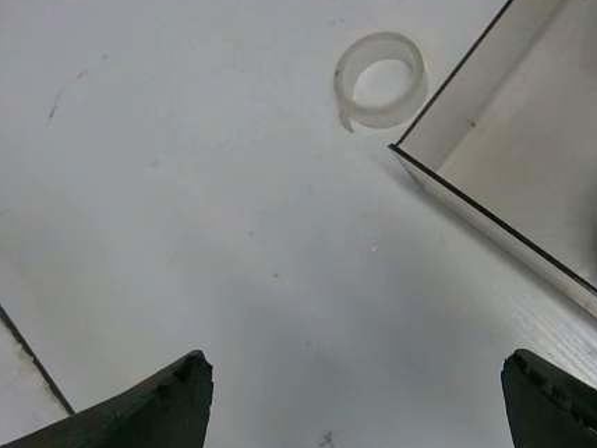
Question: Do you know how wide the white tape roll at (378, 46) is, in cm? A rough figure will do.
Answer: 5 cm

